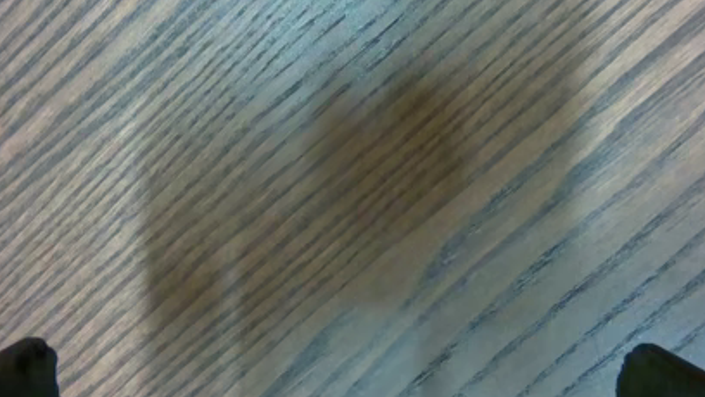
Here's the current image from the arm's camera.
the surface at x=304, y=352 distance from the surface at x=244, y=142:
60 mm.
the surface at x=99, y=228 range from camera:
153 mm.
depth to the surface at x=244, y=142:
145 mm.
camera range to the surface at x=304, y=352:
156 mm.
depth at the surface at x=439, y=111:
139 mm.
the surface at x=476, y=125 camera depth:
139 mm.
